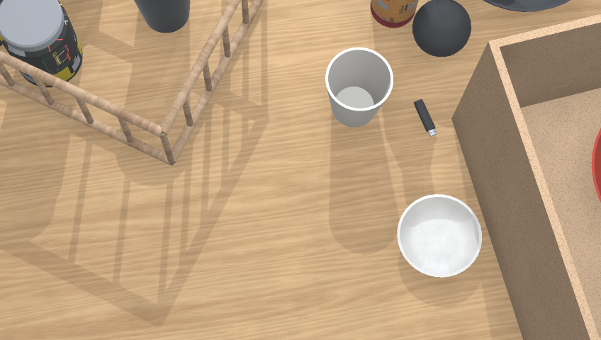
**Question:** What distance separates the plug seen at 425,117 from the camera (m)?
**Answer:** 1.21 meters.

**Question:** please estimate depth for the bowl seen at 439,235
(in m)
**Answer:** 1.17 meters.

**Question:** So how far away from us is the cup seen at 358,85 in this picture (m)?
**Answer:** 1.22 meters.

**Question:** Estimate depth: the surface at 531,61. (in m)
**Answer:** 1.07 meters.

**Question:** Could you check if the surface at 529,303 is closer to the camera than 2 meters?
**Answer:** Yep.

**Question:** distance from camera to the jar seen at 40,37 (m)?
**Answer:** 1.11 meters.

